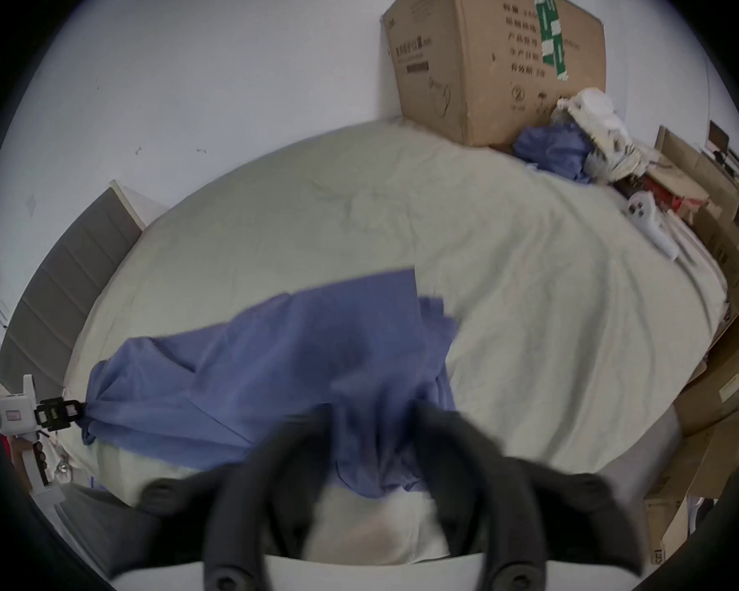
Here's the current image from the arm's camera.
Prompt: Give me the range from the camera to point 328,267.
a: 4.9 cm
b: 8.7 cm
c: 15.4 cm
d: 27.5 cm
Response: d: 27.5 cm

Prompt: Relative to the camera, is point 562,332 nearer than point 270,217?
a: No
b: Yes
Response: b: Yes

Prompt: Depth of point 471,341 from the viewer?
a: 29.3 cm
b: 18.3 cm
Response: b: 18.3 cm

Prompt: For this image, determine the depth of point 268,205.
a: 8.9 cm
b: 15.1 cm
c: 25.8 cm
d: 43.9 cm
Response: d: 43.9 cm

Prompt: Of point 478,120 and point 571,384, which one is farther from the camera?
a: point 571,384
b: point 478,120
Response: b: point 478,120

Prompt: How far from point 328,267 is point 270,217?
a: 32.6 cm
b: 21.7 cm
Response: b: 21.7 cm

Prompt: Taking depth into account, what's the distance between point 571,384 and point 471,341?
a: 9.7 cm
b: 26.0 cm
c: 5.9 cm
d: 15.9 cm
Response: a: 9.7 cm

